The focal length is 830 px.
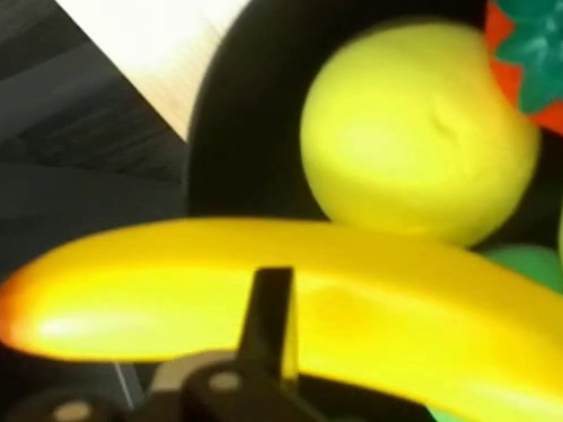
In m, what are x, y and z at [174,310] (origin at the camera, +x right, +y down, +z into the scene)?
(-0.025, 0.024, 0.197)

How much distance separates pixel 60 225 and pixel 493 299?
1128 millimetres

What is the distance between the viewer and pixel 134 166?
1368 millimetres

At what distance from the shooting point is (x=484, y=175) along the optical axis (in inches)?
8.31

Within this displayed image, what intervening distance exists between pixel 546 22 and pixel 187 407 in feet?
0.415

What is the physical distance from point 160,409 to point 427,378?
8.4 centimetres

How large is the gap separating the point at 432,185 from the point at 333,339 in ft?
0.166

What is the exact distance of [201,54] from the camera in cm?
28.7

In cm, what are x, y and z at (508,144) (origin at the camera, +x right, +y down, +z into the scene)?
(5.9, -1.7, 21.1)

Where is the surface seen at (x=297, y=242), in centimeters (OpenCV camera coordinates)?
(0.4, 0.7, 19.7)

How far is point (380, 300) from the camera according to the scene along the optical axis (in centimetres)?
18.3

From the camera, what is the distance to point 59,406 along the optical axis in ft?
0.360

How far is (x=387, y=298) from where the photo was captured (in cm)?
18.3

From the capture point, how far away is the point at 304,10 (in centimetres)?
22.6

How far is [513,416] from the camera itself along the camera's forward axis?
0.177m

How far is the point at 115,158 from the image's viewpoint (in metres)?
1.385

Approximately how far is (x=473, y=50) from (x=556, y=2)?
3.0cm

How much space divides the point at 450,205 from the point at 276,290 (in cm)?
8.2
